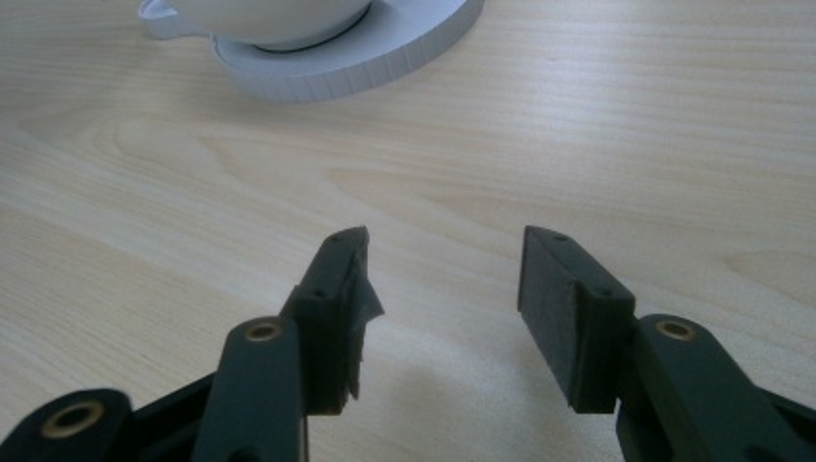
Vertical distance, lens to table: 5 in
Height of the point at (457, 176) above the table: 0 in
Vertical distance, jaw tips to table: 1 in
